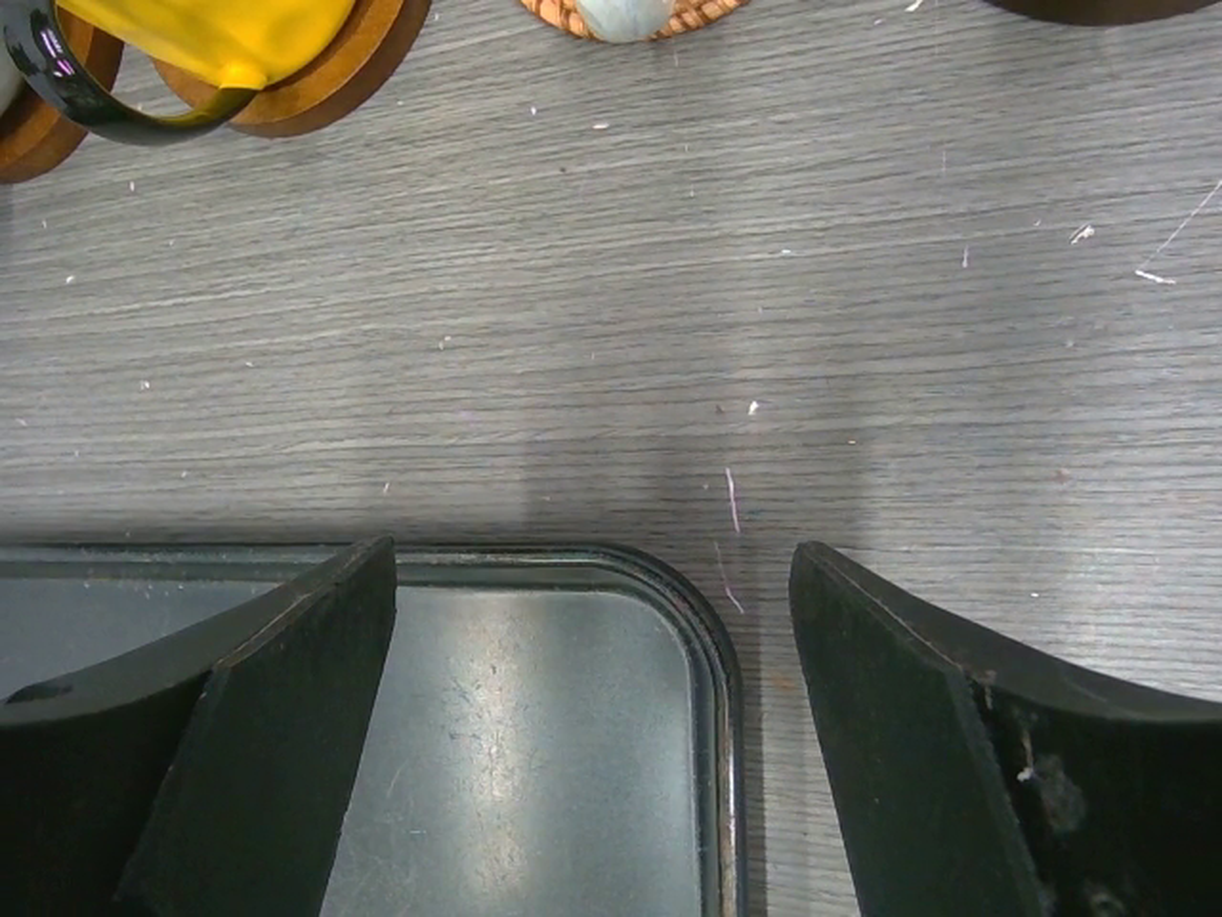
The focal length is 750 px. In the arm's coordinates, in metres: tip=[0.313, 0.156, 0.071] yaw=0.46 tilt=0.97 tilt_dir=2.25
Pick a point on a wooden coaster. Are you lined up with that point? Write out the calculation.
Wooden coaster: pixel (371, 46)
Spot straight below the gripper: (639, 547)
Error right in the picture ≈ -0.081 m
Error up in the picture ≈ 0.146 m
Picture right, in the arm's axes = (cos(yaw), sin(yaw)) = (cos(0.46), sin(0.46)) = (0.896, 0.444)
Picture up, in the arm's axes = (-sin(yaw), cos(yaw)) = (-0.444, 0.896)
Move = error right × picture right + error up × picture up = -0.081 × (0.896, 0.444) + 0.146 × (-0.444, 0.896) = (-0.137, 0.095) m
Target = tip + move = (0.313, 0.156) + (-0.137, 0.095) = (0.176, 0.251) m
Distance to move = √((-0.137)² + 0.095²) = 0.167 m
Lined up (within 0.02 m)? 0.167 ≥ 0.02, so no
